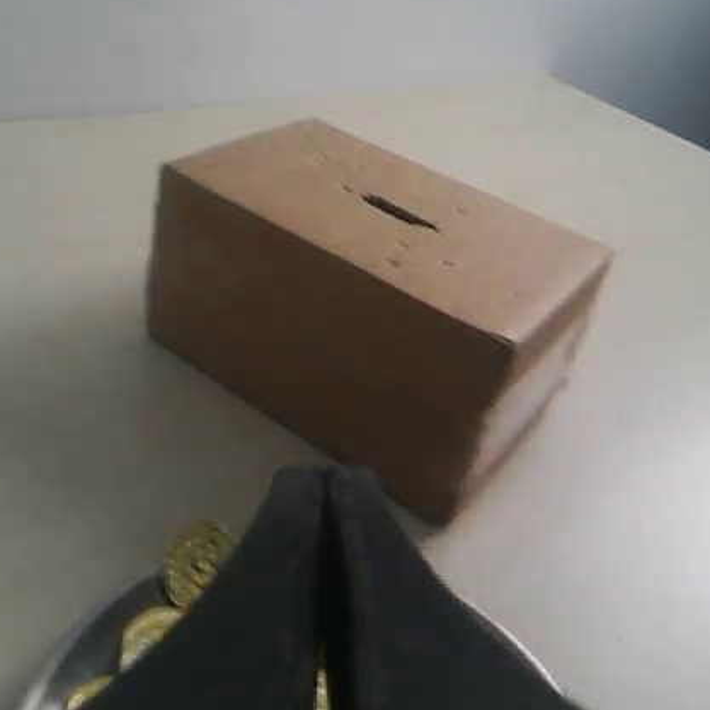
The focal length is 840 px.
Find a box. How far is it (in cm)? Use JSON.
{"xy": [385, 307], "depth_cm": 35.9}
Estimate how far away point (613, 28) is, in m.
1.123
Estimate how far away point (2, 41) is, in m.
0.636
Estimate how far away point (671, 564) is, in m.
0.398
